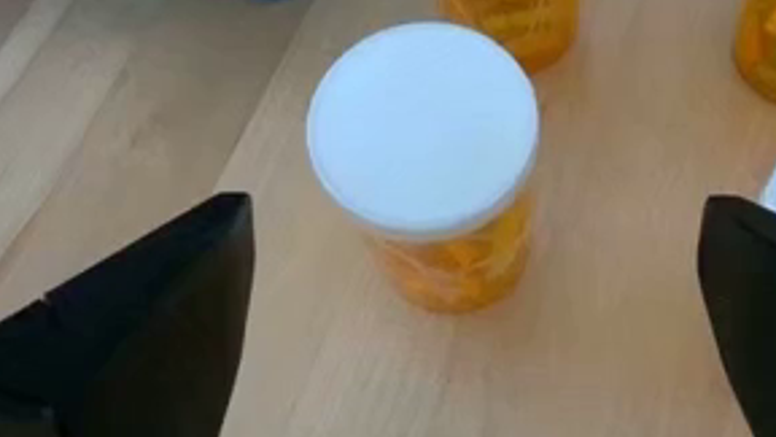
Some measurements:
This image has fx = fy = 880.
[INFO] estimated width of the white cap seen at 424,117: 44 millimetres
